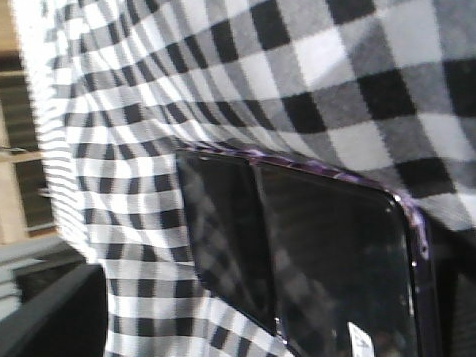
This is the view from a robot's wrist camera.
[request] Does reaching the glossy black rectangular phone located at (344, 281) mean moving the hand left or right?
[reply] right
